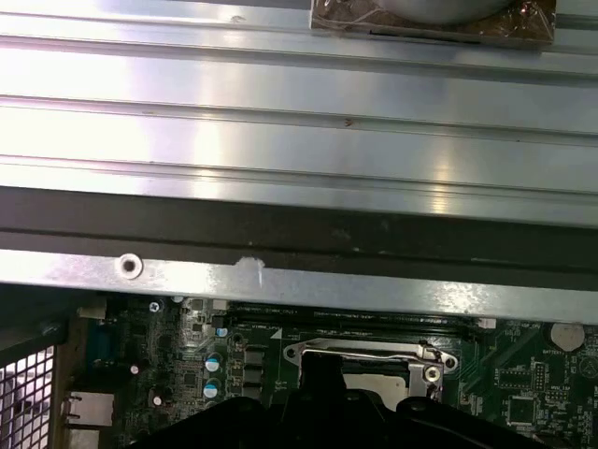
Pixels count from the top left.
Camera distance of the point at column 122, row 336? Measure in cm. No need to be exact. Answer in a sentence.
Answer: I'd say 22 centimeters.
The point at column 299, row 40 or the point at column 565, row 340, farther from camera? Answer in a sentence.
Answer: The point at column 299, row 40 is more distant.
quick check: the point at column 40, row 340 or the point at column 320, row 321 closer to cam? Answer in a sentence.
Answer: The point at column 40, row 340 sits closer.
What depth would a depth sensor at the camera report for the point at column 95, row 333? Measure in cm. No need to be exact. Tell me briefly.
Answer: Roughly 21 centimeters.
